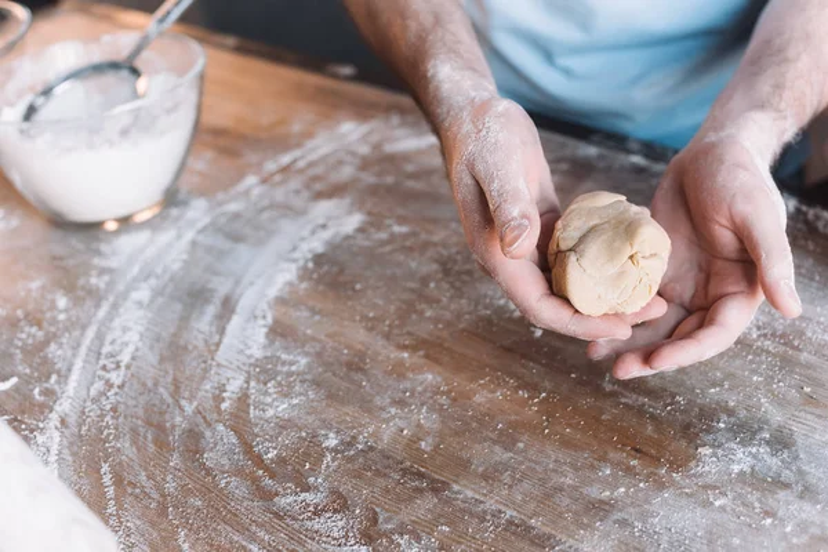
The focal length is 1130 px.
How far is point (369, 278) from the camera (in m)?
0.800
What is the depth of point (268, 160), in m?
0.945
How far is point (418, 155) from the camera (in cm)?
92.9
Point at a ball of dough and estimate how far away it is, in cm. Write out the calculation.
Position in the image: (607, 254)
Edges: (594, 192), (620, 312)
Span in the image = √((620 - 594)² + (312 - 192)²) = 123 px
Actual span ≈ 7.5 cm
Distance from the camera = focal length × actual span / span in the image = 1130 × 7.5 / 123 = 68.9 cm
